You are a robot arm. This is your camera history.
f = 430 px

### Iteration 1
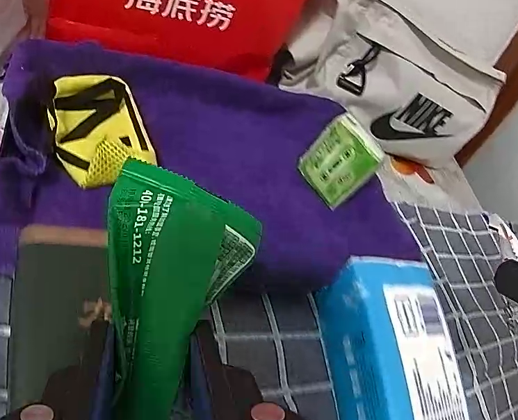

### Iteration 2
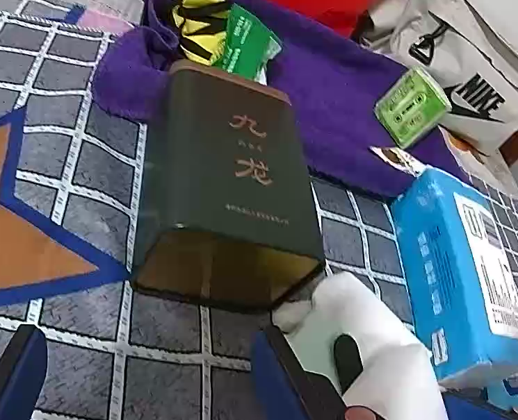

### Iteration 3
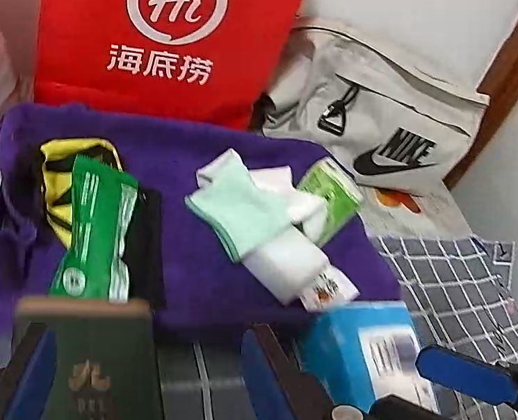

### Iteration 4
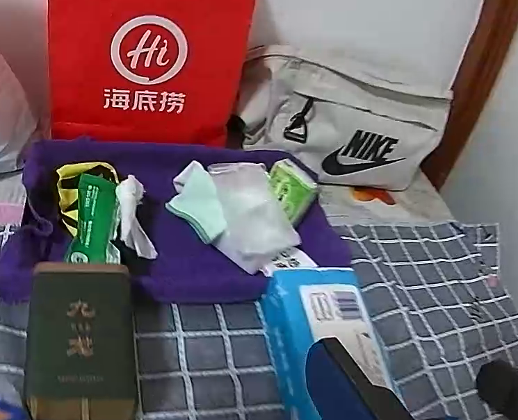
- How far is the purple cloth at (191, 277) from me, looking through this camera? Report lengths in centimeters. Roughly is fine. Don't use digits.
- Thirty-eight centimetres.
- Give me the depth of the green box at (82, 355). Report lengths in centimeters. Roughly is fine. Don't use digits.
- Twenty-six centimetres.
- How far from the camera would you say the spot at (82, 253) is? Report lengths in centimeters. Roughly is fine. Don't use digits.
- Thirty-seven centimetres.
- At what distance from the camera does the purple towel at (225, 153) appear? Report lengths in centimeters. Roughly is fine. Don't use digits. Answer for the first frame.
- Thirty-eight centimetres.
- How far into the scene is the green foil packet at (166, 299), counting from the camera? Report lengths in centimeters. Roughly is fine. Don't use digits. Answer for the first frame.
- Eleven centimetres.
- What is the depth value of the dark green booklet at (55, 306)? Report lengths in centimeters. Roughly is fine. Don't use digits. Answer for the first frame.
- Seventeen centimetres.
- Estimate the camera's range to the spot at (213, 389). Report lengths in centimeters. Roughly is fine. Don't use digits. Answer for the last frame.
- Thirty-four centimetres.
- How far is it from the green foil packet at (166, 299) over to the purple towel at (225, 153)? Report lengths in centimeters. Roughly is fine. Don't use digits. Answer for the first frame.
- Twenty-eight centimetres.
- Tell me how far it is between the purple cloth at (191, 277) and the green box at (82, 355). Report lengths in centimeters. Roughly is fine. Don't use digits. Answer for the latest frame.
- Fourteen centimetres.
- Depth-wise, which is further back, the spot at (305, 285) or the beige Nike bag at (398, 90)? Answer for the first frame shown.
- The beige Nike bag at (398, 90).
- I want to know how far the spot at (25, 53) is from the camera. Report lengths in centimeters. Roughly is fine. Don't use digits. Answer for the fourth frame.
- Fifty centimetres.
